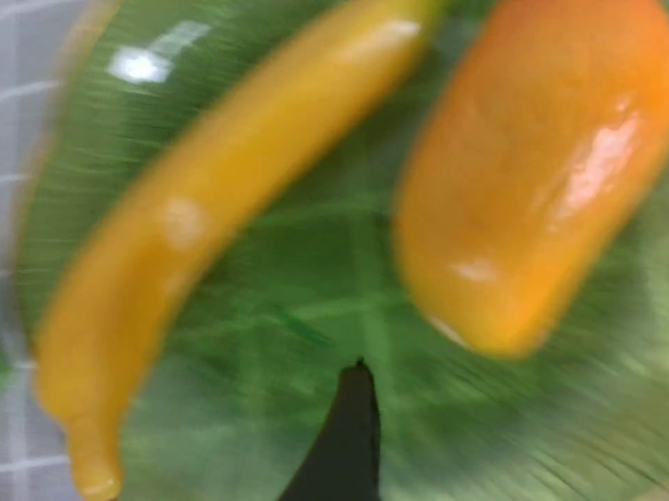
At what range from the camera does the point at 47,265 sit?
23.4 cm

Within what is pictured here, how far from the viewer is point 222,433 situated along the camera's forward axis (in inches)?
9.11

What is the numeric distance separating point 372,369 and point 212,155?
9.4 cm

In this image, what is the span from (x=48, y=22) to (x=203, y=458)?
19.1 cm

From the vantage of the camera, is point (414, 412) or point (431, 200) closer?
point (431, 200)

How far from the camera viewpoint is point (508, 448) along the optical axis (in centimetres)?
20.3

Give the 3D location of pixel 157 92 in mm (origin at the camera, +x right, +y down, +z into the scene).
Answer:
(-70, -62, 247)

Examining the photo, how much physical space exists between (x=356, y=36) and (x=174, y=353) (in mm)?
132

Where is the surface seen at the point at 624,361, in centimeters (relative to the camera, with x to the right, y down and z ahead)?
(9.2, 3.5, 20.5)

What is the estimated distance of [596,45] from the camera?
161 millimetres

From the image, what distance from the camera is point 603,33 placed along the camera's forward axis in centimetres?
16.1

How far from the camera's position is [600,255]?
0.685 ft

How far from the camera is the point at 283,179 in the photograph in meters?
0.215

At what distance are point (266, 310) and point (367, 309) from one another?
1.50 inches

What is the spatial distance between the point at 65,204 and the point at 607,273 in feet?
0.647

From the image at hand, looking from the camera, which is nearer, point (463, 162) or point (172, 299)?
point (463, 162)

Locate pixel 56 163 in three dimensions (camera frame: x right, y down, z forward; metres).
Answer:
(-0.106, -0.033, 0.239)

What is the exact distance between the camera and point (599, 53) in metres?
0.161

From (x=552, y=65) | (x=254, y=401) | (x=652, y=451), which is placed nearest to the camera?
(x=552, y=65)

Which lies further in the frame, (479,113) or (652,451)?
(652,451)

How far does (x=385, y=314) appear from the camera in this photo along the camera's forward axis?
22.9cm

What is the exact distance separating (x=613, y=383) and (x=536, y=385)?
0.023 meters

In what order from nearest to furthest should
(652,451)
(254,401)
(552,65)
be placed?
(552,65)
(652,451)
(254,401)
